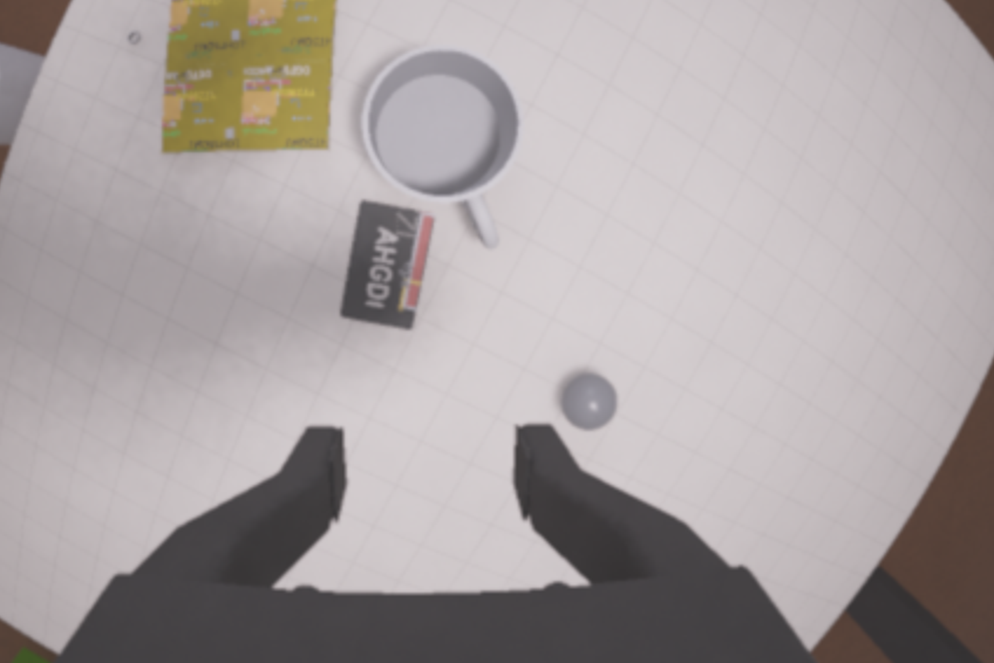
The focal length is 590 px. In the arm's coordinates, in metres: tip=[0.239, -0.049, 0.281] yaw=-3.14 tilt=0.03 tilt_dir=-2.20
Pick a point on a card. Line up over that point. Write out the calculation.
Card: pixel (387, 265)
Spot straight below the gripper: (420, 289)
Error right in the image ≈ -0.023 m
Error up in the image ≈ 0.017 m
Image right, in the arm's axes = (cos(yaw), sin(yaw)) = (cos(-3.14), sin(-3.14)) = (-1.000, -0.002)
Image up, in the arm's axes = (-sin(yaw), cos(yaw)) = (0.002, -1.000)
Move = error right · image right + error up · image up = -0.023 · (-1.000, -0.002) + 0.017 · (0.002, -1.000) = (0.023, -0.017) m
Goal = tip + move = (0.239, -0.049) + (0.023, -0.017) = (0.262, -0.066) m
Distance to move = √(0.023² + (-0.017)²) = 0.029 m
Already lined up (within 0.02 m)? 0.029 ≥ 0.02, so no
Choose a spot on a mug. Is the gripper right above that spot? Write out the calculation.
Mug: pixel (444, 127)
Spot straight below the gripper: (420, 289)
Error right in the image ≈ 0.017 m
Error up in the image ≈ 0.113 m
Image right, in the arm's axes = (cos(yaw), sin(yaw)) = (cos(-3.14), sin(-3.14)) = (-1.000, -0.002)
Image up, in the arm's axes = (-sin(yaw), cos(yaw)) = (0.002, -1.000)
Move = error right · image right + error up · image up = 0.017 · (-1.000, -0.002) + 0.113 · (0.002, -1.000) = (-0.017, -0.113) m
Goal = tip + move = (0.239, -0.049) + (-0.017, -0.113) = (0.222, -0.162) m
Distance to move = √((-0.017)² + (-0.113)²) = 0.114 m
Lined up (within 0.02 m)? 0.114 ≥ 0.02, so no
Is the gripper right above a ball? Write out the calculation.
Ball: pixel (589, 401)
Spot straight below the gripper: (420, 289)
Error right in the image ≈ 0.116 m
Error up in the image ≈ -0.073 m
Image right, in the arm's axes = (cos(yaw), sin(yaw)) = (cos(-3.14), sin(-3.14)) = (-1.000, -0.002)
Image up, in the arm's axes = (-sin(yaw), cos(yaw)) = (0.002, -1.000)
Move = error right · image right + error up · image up = 0.116 · (-1.000, -0.002) + (-0.073) · (0.002, -1.000) = (-0.116, 0.073) m
Goal = tip + move = (0.239, -0.049) + (-0.116, 0.073) = (0.123, 0.024) m
Distance to move = √((-0.116)² + 0.073²) = 0.137 m
Lined up (within 0.02 m)? 0.137 ≥ 0.02, so no
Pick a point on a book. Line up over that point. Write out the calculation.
Book: pixel (252, 33)
Spot straight below the gripper: (420, 289)
Error right in the image ≈ -0.117 m
Error up in the image ≈ 0.185 m
Image right, in the arm's axes = (cos(yaw), sin(yaw)) = (cos(-3.14), sin(-3.14)) = (-1.000, -0.002)
Image up, in the arm's axes = (-sin(yaw), cos(yaw)) = (0.002, -1.000)
Move = error right · image right + error up · image up = -0.117 · (-1.000, -0.002) + 0.185 · (0.002, -1.000) = (0.117, -0.185) m
Goal = tip + move = (0.239, -0.049) + (0.117, -0.185) = (0.356, -0.234) m
Distance to move = √(0.117² + (-0.185)²) = 0.219 m
Already lined up (within 0.02 m)? 0.219 ≥ 0.02, so no
